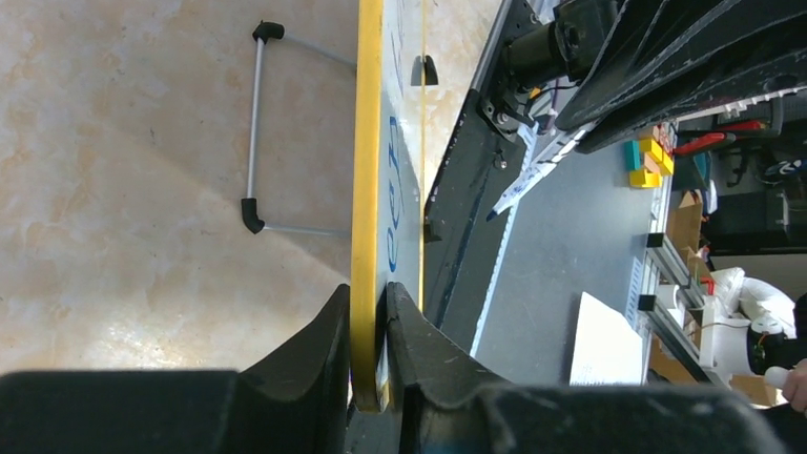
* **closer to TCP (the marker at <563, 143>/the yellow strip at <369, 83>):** yellow strip
